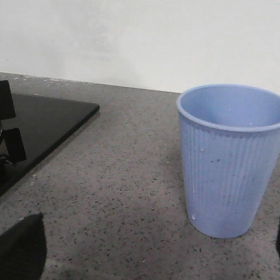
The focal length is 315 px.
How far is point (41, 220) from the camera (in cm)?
10.9
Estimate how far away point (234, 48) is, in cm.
47.4
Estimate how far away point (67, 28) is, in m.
0.53
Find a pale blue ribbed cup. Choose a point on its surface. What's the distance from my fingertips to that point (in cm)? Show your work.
Where the fingertips would meet: at (166, 234), depth ≈ 11.7 cm
Pale blue ribbed cup: at (234, 158), depth ≈ 19.7 cm
Ahead = object depth − fingertip depth = 19.7 − 11.7 = 8.0 cm
Right of the fingertips ≈ 4.3 cm
Down from the fingertips ≈ -2.5 cm
Straight-line distance = √(ahead² + right² + down²) = √(8.0² + 4.3² + (-2.5)²) = 9.4 cm
